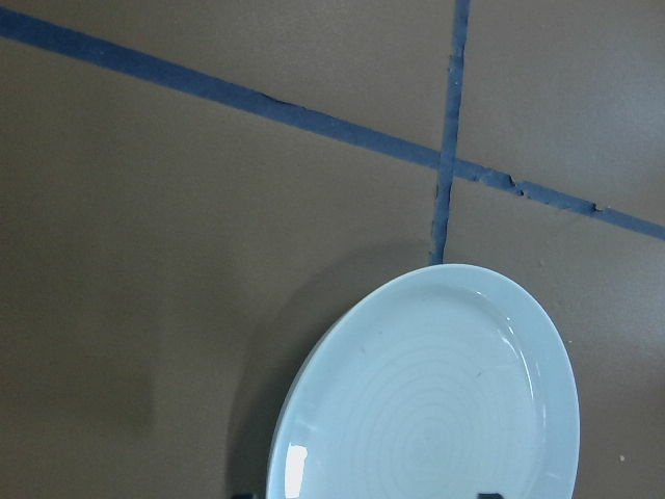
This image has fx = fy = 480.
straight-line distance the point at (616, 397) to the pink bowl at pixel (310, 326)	Can't see any pink bowl.
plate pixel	(436, 401)
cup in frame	0.
